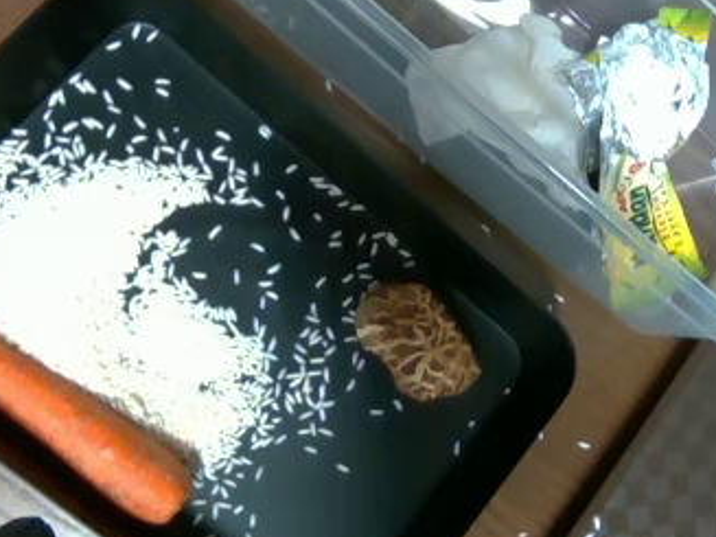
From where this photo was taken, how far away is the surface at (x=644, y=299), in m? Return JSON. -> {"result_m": 0.309}
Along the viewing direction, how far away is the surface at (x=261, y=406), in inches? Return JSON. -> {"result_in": 12.8}
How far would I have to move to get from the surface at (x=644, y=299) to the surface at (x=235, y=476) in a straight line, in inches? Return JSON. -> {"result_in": 7.9}
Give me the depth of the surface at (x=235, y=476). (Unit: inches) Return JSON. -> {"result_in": 12.6}
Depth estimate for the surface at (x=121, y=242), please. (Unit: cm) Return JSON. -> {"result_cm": 32.2}
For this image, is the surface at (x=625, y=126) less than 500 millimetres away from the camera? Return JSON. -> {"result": true}
